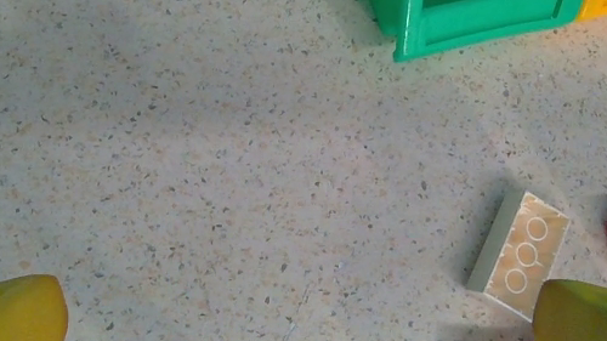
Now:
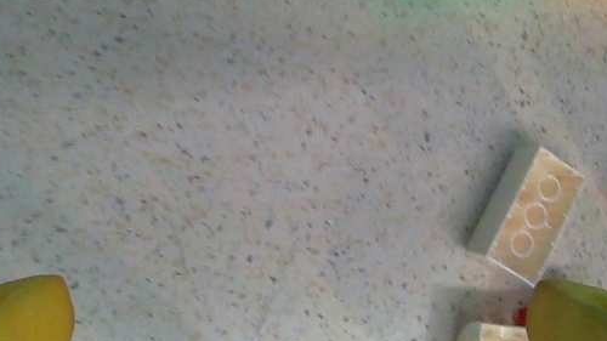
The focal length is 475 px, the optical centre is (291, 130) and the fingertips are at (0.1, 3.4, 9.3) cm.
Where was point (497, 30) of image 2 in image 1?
[481, 89]
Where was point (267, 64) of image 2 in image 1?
[279, 125]
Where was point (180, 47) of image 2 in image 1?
[203, 112]
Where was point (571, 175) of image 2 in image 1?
[556, 216]
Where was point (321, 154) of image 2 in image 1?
[328, 203]
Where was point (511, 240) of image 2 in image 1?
[505, 277]
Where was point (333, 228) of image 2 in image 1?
[342, 271]
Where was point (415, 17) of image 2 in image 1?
[408, 80]
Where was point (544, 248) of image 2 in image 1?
[537, 284]
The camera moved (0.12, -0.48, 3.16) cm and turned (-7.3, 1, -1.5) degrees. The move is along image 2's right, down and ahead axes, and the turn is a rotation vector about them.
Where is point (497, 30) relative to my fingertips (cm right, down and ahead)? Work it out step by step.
Same point in image 1: (481, 89)
Lens distortion: small
With the camera's turn undone = (481, 89) rotated by (7.3, -1, 1.5) degrees = (477, 33)
Shift in x = 477 - 497 = -20 px
Pixels from centre = 477 - 291 = 186 px
Depth = (focal length * move right - pixels from centre * move ahead) / shift = (475 * 0.12 - 186 * 3.16) / (-20) = (57 - 587.76) / (-20) = -530.76 / (-20) = 26.5 cm
Right of the camera = (x - centre x) * depth / focal length = (497 - 291) * 26.5 / 475 = 11.5 cm
Down from the camera = (y - centre y) * depth / focal length = (30 - 130) * 26.5 / 475 = -5.6 cm
From the fingertips = (right, down, depth) - fingertips = (11.5, -5.6, 26.5) - (0.1, 3.4, 9.3) = (11.4, -9.0, 17.2) cm
Between the fingers? no
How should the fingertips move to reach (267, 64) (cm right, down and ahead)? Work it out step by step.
Same point in image 1: (279, 125)
Lens distortion: small
With the camera's turn undone = (279, 125) rotated by (7.3, -1, 1.5) degrees = (271, 64)
Shift in x = 271 - 267 = 4 px, too small to triangulate
Estimated depth: about 23.7 cm
Right of the camera = (x - centre x) * depth / focal length = (267 - 291) * 23.7 / 475 = -1.2 cm
Down from the camera = (y - centre y) * depth / focal length = (64 - 130) * 23.7 / 475 = -3.3 cm
From the fingertips = (right, down, depth) - fingertips = (-1.2, -3.3, 23.7) - (0.1, 3.4, 9.3) = (-1.3, -6.7, 14.4) cm
Between the fingers? no
